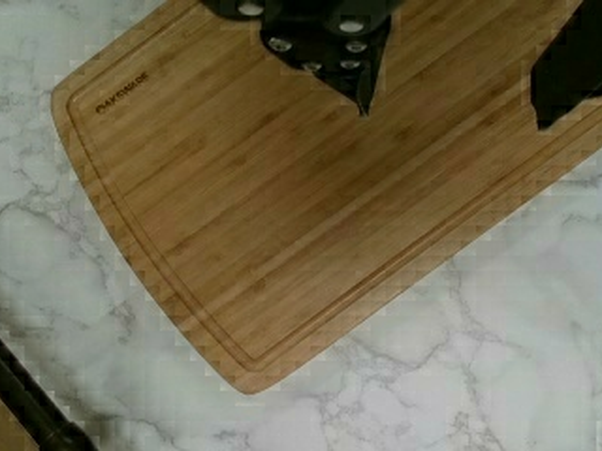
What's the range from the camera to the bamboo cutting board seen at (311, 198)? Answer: About 44.0 cm
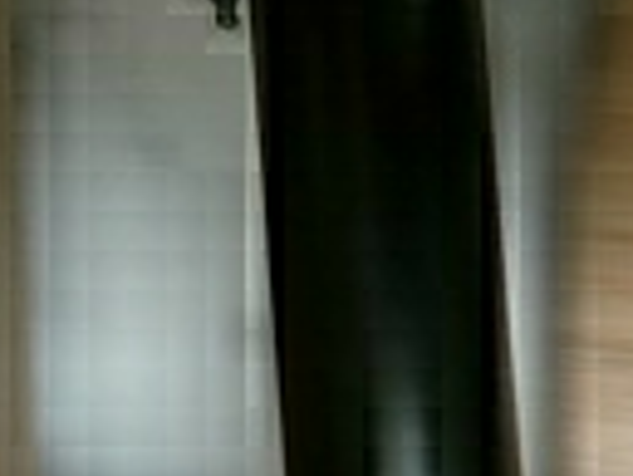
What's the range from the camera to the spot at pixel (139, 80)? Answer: About 22.4 cm
